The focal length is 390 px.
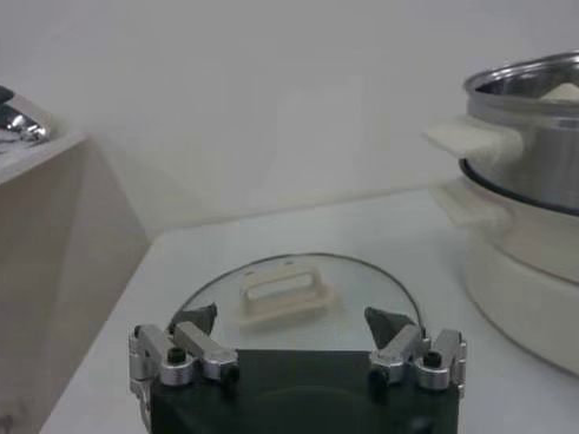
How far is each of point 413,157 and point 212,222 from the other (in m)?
0.370

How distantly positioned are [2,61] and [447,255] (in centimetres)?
71.0

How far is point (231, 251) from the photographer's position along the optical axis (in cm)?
59.3

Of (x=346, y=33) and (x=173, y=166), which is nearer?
(x=346, y=33)

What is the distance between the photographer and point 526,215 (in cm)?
29.1

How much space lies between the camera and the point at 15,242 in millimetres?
711

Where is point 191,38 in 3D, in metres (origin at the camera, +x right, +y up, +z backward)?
(-0.147, 0.267, -0.576)

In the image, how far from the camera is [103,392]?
1.257 ft

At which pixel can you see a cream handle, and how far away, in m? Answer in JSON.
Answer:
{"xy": [283, 295], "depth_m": 0.416}

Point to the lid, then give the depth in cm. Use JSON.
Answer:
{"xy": [291, 324], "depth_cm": 42.7}

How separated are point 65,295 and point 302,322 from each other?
1.897 ft

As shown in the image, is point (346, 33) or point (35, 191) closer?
point (346, 33)

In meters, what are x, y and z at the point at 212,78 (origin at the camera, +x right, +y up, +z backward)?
(-0.120, 0.216, -0.602)

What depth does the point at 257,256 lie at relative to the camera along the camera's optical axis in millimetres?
570

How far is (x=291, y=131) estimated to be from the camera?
2.102 feet

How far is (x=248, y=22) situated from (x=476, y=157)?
42.2cm

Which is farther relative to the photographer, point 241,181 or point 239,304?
point 241,181

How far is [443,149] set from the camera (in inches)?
12.01

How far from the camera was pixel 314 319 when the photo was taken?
1.408ft
